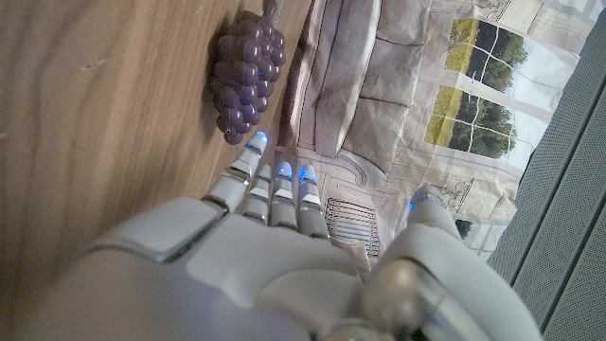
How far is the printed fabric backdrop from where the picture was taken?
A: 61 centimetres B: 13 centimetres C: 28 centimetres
A
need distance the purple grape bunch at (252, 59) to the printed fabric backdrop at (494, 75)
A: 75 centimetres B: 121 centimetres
A
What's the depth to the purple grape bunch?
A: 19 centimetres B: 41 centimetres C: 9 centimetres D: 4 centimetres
A
